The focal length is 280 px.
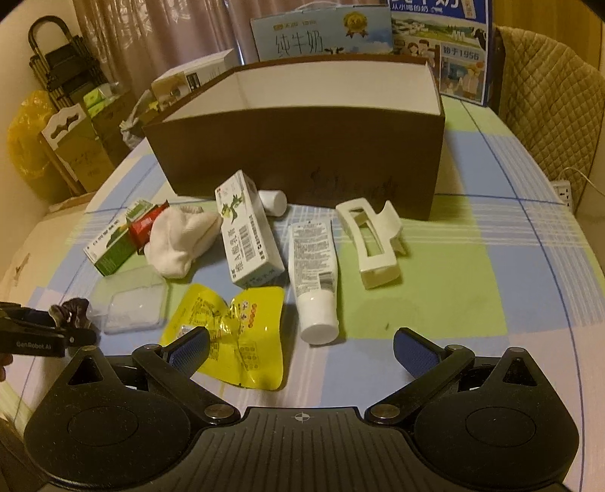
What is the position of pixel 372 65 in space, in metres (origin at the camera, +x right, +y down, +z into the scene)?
(0.108, -0.303, 0.351)

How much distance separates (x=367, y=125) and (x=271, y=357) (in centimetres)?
19.6

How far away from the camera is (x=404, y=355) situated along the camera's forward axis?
4.61 inches

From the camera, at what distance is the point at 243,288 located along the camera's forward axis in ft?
0.792

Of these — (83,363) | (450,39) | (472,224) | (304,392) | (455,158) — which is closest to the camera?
(83,363)

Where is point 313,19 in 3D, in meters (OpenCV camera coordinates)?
(0.022, -0.456, 0.388)

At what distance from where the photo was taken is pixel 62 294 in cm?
29.3

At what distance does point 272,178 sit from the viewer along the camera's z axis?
294 millimetres

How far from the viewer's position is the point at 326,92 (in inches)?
16.31

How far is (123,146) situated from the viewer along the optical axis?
1.026m

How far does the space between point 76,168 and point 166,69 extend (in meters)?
0.808

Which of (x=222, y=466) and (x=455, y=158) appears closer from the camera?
(x=222, y=466)

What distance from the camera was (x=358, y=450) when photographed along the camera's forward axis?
0.148 feet

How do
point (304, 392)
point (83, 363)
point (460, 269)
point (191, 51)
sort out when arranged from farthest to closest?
1. point (191, 51)
2. point (460, 269)
3. point (304, 392)
4. point (83, 363)

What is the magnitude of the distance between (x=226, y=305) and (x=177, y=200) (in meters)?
0.214

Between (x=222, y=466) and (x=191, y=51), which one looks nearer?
(x=222, y=466)

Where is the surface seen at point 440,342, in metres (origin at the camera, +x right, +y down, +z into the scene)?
(0.105, 0.060, 0.190)

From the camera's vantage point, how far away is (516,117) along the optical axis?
0.470m

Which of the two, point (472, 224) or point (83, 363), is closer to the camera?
point (83, 363)

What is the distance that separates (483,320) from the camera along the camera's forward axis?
0.629ft

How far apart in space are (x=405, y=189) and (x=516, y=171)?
0.710ft

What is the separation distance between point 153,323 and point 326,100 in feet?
1.391

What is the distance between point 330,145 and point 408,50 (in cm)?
44.7
